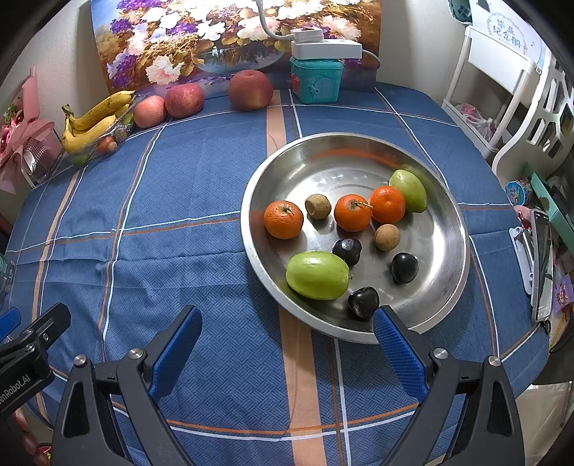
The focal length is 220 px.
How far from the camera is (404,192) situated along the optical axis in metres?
0.201

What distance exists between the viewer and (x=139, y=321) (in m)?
0.174

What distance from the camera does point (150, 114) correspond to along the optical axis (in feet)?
0.983

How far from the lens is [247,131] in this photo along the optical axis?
0.284m

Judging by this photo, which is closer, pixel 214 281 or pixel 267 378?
pixel 267 378

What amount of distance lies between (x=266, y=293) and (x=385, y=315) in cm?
11.5

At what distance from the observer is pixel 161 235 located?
0.216 metres

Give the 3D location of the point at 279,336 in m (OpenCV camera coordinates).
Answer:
(-0.005, 0.075, 0.171)

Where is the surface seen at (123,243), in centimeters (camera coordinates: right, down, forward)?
(-19.5, -0.3, 21.2)

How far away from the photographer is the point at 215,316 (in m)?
0.179

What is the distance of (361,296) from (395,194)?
0.105 meters

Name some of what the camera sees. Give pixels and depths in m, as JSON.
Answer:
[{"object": "wide shallow stainless-steel dish", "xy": [316, 161], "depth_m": 0.245}]

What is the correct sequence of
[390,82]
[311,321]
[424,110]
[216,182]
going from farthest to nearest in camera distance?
[390,82]
[424,110]
[216,182]
[311,321]

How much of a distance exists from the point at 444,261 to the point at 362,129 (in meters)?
0.225

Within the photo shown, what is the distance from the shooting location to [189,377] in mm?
152

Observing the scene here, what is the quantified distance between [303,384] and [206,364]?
0.271ft

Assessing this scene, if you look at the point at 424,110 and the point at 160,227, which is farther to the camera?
the point at 424,110

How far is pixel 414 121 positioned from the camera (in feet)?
1.036
